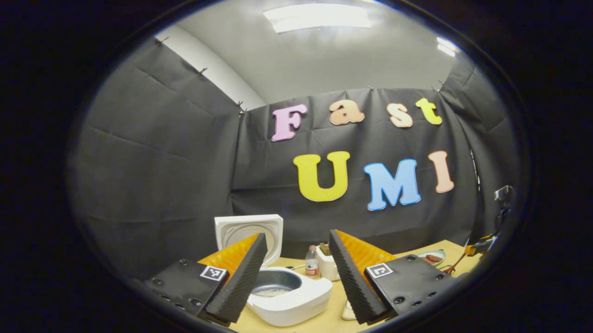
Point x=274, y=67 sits 192.3 centimeters from the camera.
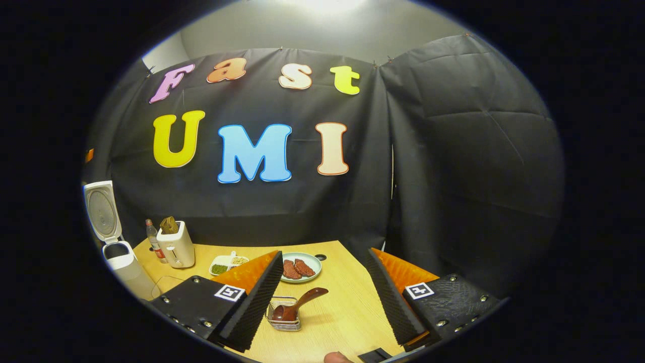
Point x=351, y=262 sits 57.0 centimeters from the camera.
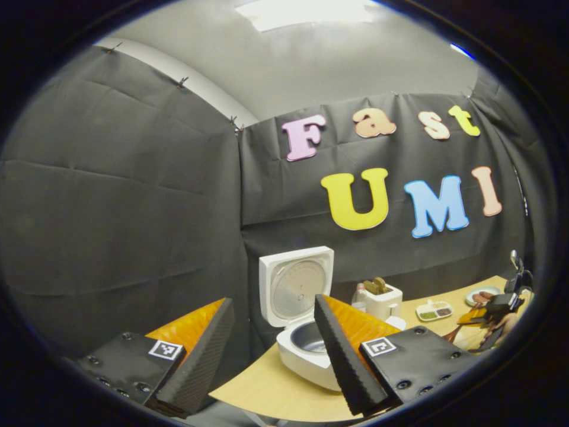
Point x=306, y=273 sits 53.1 centimeters from the camera.
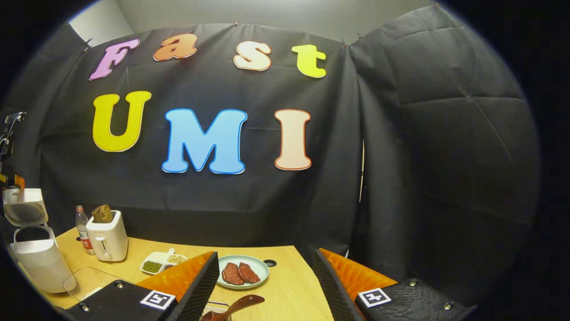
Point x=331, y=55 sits 97.1 centimeters from the camera.
